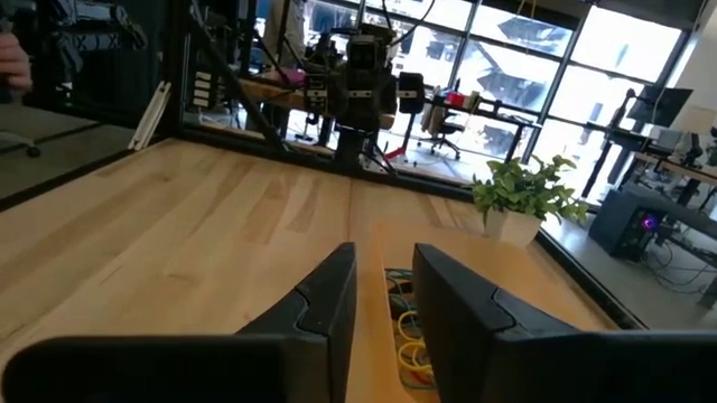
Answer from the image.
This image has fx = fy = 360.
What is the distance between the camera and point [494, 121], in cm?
Looks like 428.5 cm.

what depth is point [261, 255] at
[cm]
Maybe 41.8 cm.

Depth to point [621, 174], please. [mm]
3625 mm from the camera.

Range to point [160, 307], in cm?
Maybe 31.0 cm.

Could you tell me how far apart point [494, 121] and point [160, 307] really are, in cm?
Roughly 447.4 cm.

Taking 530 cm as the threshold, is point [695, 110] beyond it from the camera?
no

